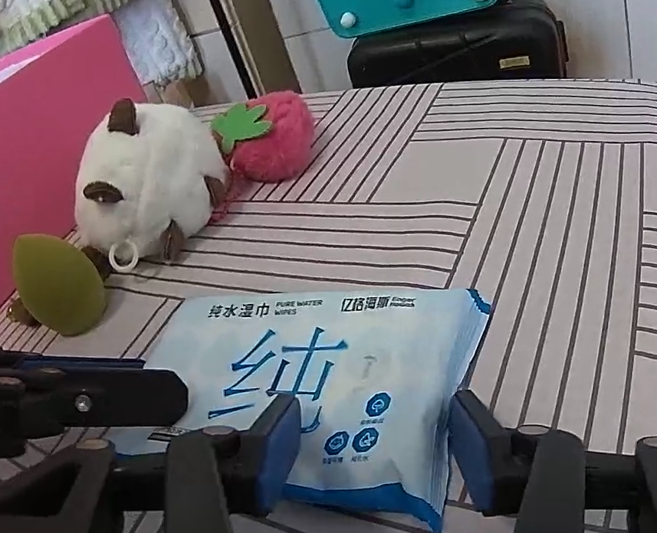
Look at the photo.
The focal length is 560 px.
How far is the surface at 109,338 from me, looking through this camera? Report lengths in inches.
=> About 9.8in.
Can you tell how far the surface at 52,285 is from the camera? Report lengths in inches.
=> About 9.6in.
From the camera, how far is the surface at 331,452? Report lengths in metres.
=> About 0.148m.
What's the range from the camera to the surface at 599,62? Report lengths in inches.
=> About 38.3in.
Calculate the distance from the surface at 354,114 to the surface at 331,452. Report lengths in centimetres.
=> About 25.7cm.
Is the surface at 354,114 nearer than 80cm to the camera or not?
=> Yes.
